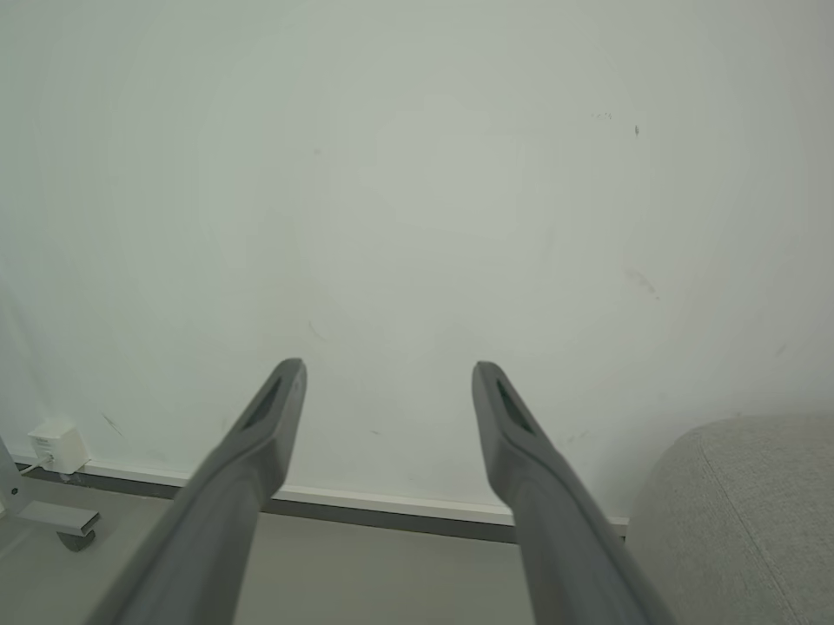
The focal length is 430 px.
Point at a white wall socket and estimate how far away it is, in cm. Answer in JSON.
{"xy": [54, 439], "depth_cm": 74.2}
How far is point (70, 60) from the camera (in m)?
0.502
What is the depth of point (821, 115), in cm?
37.6
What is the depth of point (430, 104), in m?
0.445
